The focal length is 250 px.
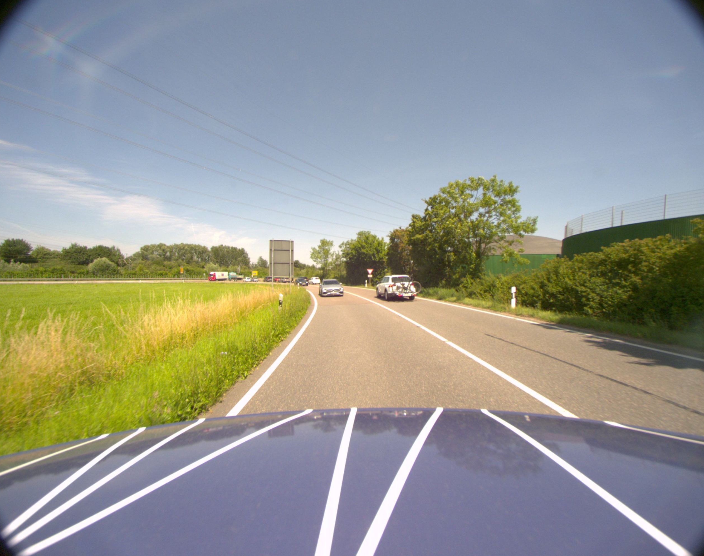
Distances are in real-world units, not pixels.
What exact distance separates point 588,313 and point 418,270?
16705 millimetres

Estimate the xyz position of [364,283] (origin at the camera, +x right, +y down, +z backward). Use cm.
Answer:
(196, 88, -3875)

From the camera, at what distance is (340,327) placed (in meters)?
8.75

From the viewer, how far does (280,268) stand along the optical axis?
64.0 ft

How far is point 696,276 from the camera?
628 centimetres

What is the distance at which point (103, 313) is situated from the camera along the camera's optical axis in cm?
1818

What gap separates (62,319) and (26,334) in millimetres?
4778

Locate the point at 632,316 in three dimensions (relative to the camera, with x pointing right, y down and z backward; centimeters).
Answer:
(794, 109, -708)

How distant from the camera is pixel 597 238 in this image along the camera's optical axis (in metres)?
18.6

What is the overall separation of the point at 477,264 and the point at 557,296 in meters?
7.46

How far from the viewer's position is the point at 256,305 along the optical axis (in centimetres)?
1111

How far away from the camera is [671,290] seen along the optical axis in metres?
6.50

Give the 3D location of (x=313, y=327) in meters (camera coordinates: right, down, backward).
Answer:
(-1.34, 1.71, -8.86)

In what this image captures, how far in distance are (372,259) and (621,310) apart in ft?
94.4

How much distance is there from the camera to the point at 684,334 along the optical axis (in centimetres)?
593

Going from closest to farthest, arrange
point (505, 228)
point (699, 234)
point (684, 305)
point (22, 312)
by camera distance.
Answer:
point (684, 305)
point (699, 234)
point (505, 228)
point (22, 312)

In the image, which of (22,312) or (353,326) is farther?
(22,312)

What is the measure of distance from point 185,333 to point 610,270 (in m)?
12.8

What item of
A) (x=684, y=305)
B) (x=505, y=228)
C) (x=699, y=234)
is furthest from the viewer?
(x=505, y=228)

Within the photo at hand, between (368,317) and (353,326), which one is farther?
(368,317)

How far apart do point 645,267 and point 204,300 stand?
107 ft

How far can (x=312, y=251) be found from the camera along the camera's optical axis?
60897 mm

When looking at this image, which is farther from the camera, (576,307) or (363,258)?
(363,258)
